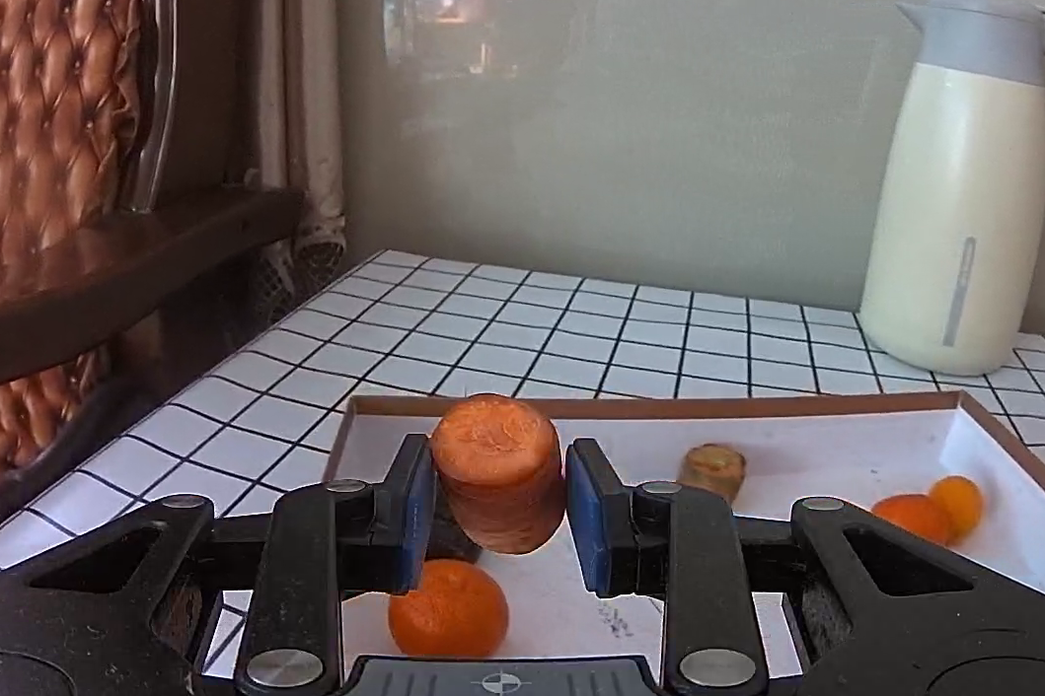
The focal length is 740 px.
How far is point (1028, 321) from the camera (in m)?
0.556
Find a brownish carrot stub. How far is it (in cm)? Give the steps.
Position in the image: (493, 449)
Opposite edges: (476, 395), (532, 549)
Size in pixels = √((532 − 476)² + (549 − 395)²) = 164 px
True size ≈ 3.3 cm
Depth = focal length × true size / size in pixels = 740 × 3.3 / 164 = 14.9 cm
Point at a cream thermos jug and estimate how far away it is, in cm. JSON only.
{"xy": [959, 217], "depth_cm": 43.3}
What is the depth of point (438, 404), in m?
0.341
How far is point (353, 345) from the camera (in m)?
0.503
